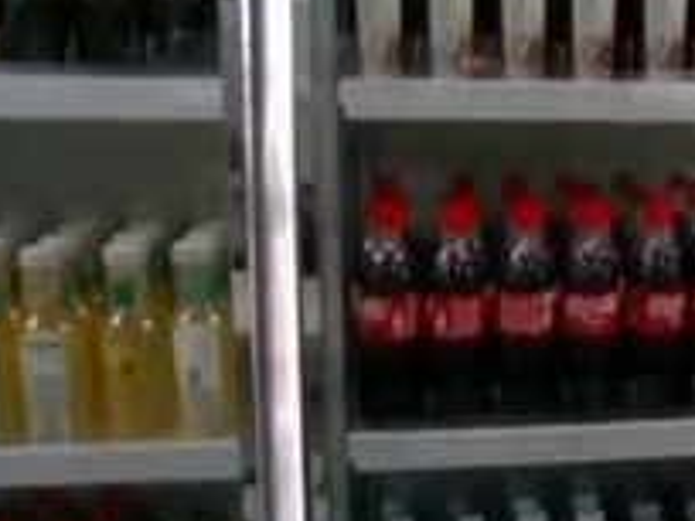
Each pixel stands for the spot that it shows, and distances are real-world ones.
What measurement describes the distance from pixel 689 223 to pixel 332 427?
435 mm

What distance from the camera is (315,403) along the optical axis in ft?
3.65

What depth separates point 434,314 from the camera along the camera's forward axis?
3.903 feet

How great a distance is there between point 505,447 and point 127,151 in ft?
2.10

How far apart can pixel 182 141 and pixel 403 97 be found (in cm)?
44.2

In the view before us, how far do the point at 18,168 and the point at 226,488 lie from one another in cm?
46.9

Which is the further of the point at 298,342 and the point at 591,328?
the point at 591,328

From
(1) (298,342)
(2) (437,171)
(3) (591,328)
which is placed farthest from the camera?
(2) (437,171)

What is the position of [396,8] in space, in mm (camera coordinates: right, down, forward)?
(55, -254, 1183)

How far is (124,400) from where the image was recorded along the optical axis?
4.004 feet

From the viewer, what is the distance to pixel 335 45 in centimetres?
115.4

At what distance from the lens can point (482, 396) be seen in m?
1.21

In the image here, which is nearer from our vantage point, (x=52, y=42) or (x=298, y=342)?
(x=298, y=342)

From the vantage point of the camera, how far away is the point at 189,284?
3.957 feet

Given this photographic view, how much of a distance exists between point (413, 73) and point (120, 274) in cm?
35.7

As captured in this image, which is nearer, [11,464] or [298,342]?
[298,342]

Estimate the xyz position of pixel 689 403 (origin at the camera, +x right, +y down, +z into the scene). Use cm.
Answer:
(37.2, 15.6, 119.0)

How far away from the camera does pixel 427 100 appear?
117.5 cm

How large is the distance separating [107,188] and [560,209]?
0.59 m

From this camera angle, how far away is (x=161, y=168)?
4.991 ft

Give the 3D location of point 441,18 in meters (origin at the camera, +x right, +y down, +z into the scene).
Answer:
(0.099, -0.247, 1.185)

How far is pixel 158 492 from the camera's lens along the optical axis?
56.21 inches

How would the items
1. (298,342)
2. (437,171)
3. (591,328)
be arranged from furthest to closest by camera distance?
(437,171) → (591,328) → (298,342)
